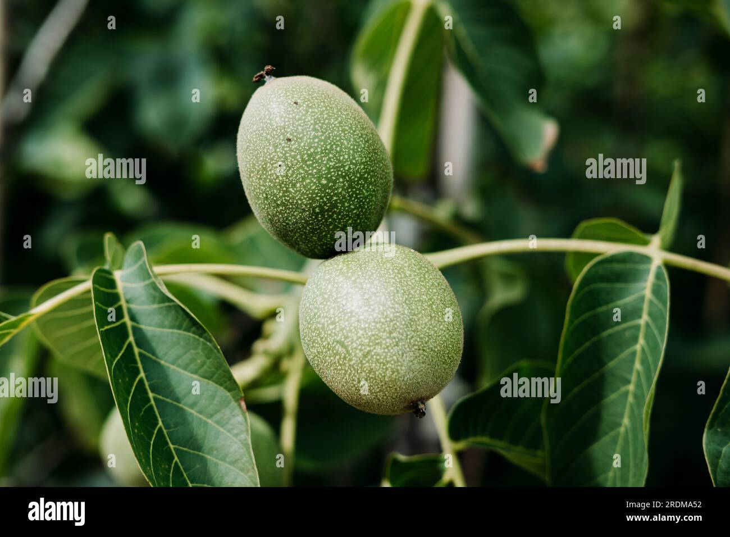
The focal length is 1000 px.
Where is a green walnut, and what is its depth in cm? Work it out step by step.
Pixel: (311, 164)
Edges: (269, 66), (336, 253)
Span in pixels = √((336 − 269)² + (253 − 66)²) = 199 px
Actual span ≈ 5.0 cm
Distance from the camera = focal length × actual span ÷ span in pixels = 1000 × 5.0 ÷ 199 = 25.1 cm
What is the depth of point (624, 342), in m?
0.262
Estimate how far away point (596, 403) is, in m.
0.261
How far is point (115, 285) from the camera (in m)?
0.258
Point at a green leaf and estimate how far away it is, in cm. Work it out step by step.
Pixel: (170, 382)
Edges: (105, 268), (219, 485)
Span in pixels = √((219 − 105)² + (485 − 268)²) = 245 px
Actual span ≈ 6.0 cm
Distance from the camera = focal length × actual span ÷ span in pixels = 1000 × 6.0 ÷ 245 = 24.5 cm
